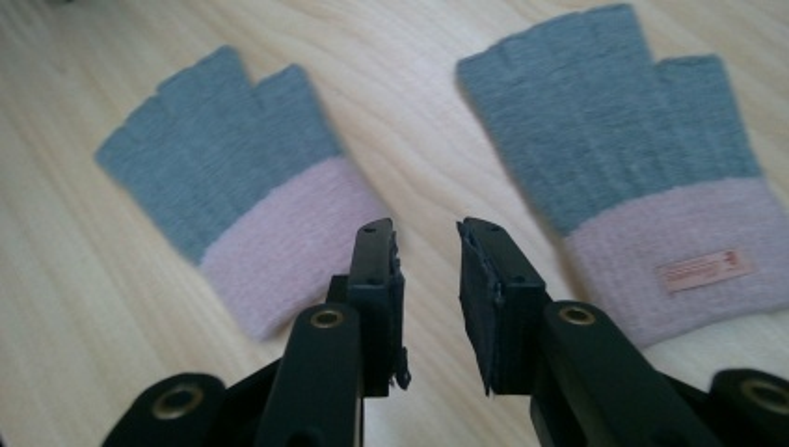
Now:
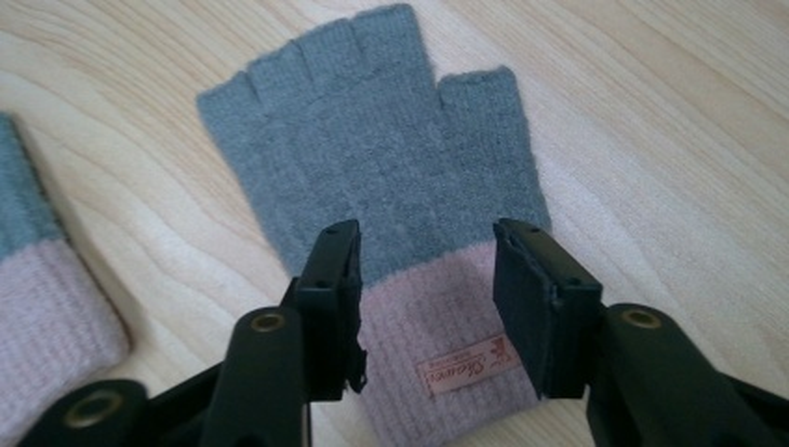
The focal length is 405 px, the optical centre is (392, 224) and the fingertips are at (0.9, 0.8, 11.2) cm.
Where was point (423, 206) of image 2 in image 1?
[653, 152]
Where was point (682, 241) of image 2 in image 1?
out of view
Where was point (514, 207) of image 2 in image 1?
[730, 159]
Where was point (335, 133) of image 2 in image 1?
[576, 94]
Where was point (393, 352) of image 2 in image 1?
[635, 257]
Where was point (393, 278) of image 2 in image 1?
[631, 203]
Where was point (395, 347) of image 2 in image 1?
[636, 253]
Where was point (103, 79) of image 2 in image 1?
[372, 47]
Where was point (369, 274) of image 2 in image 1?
[609, 199]
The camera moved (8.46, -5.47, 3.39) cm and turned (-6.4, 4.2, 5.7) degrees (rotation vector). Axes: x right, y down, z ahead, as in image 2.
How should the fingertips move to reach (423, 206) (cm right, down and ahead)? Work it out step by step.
Match in image 1: (653, 152)
Lens distortion: small
With the camera's turn undone = (653, 152) rotated by (6.4, -4.2, -5.7) degrees = (609, 84)
Parallax in x = 609 - 423 = 186 px
Pixels from centre = 609 - 392 = 217 px
Depth = (focal length * move right - pixels from centre * move ahead) / parallax = (405 * 8.46 - 217 * 3.39) / 186 = (3426.3 - 735.63) / 186 = 2690.67 / 186 = 14.5 cm
Right of the camera = (x - centre x) * depth / focal length = (423 - 392) * 14.5 / 405 = 1.1 cm
Down from the camera = (y - centre y) * depth / focal length = (206 - 224) * 14.5 / 405 = -0.6 cm
From the fingertips = (right, down, depth) - fingertips = (1.1, -0.6, 14.5) - (0.9, 0.8, 11.2) = (0.2, -1.4, 3.3) cm
Would the fingertips close on that exact spot? no
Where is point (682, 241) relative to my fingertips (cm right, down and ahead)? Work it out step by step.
Match in image 1: out of view, so can't triangulate
Depth: about 14.3 cm
Right of the camera = (x - centre x) * depth / focal length = (682 - 392) * 14.3 / 405 = 10.2 cm
Down from the camera = (y - centre y) * depth / focal length = (241 - 224) * 14.3 / 405 = 0.6 cm
From the fingertips = (right, down, depth) - fingertips = (10.2, 0.6, 14.3) - (0.9, 0.8, 11.2) = (9.3, -0.2, 3.1) cm
Would the fingertips close on that exact spot? no
